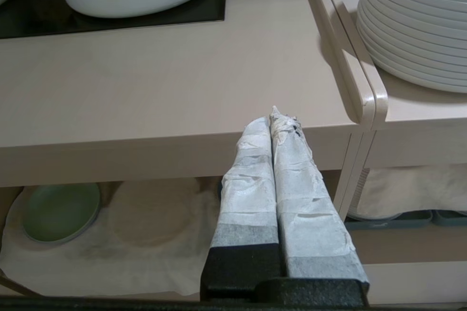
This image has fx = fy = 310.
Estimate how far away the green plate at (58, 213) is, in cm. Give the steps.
Real span ≈ 19.6 cm
Edges: (22, 215), (99, 211)
Span in the image = √((99 − 22)² + (215 − 211)²) = 77 px
Distance from the camera = focal length × real span / span in the image = 310 × 19.6 / 77 = 78.9 cm
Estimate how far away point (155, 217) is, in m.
0.745
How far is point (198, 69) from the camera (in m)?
0.423
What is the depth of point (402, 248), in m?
0.725
